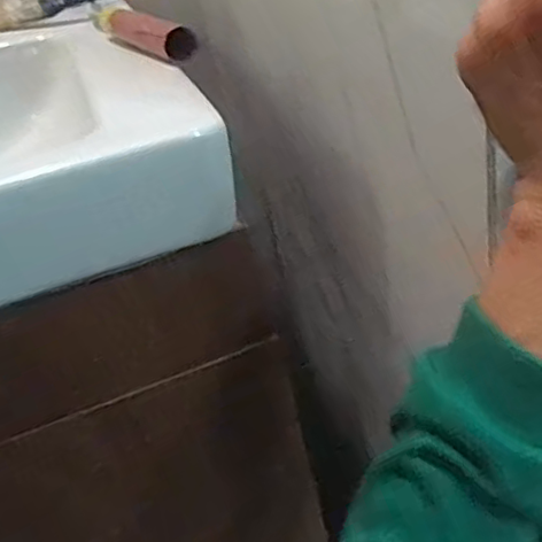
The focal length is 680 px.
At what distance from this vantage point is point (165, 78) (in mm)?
452

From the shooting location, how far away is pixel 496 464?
219 mm

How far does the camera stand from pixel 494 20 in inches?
7.95

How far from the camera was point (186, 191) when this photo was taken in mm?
407

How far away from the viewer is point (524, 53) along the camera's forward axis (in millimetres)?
199

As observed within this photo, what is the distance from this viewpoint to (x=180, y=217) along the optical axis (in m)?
0.415

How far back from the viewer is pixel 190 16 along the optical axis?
74.4cm
